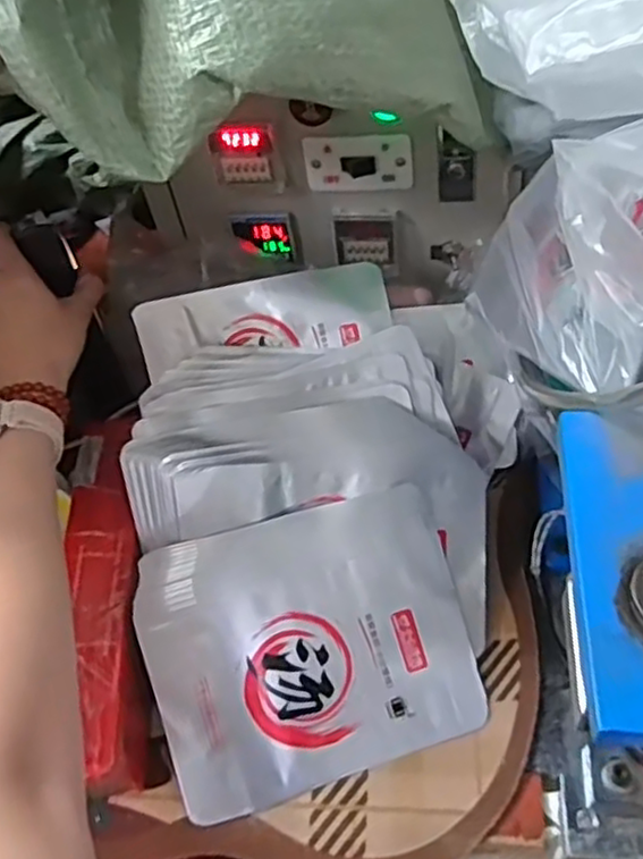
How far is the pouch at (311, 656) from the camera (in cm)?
44.1
